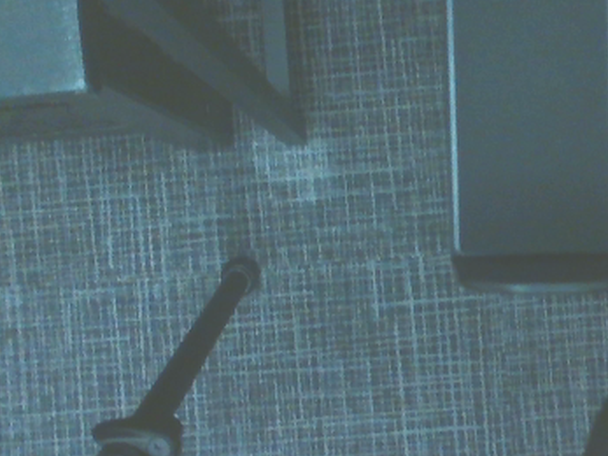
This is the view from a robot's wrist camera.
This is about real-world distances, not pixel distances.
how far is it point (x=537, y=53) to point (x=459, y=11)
2 centimetres.

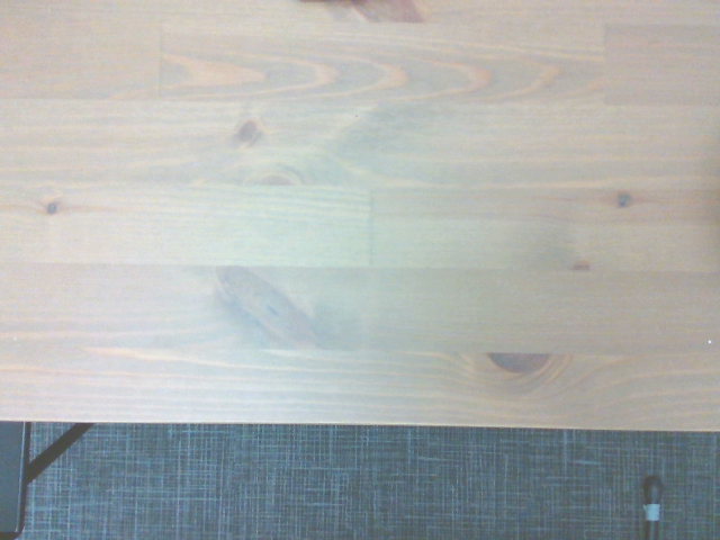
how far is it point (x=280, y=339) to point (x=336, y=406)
5 centimetres.

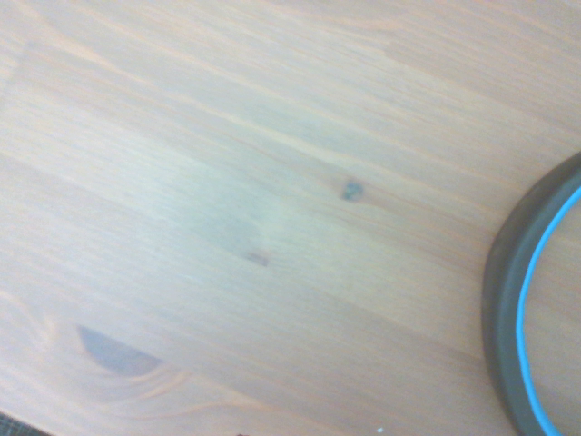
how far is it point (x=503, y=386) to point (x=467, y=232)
6 centimetres.

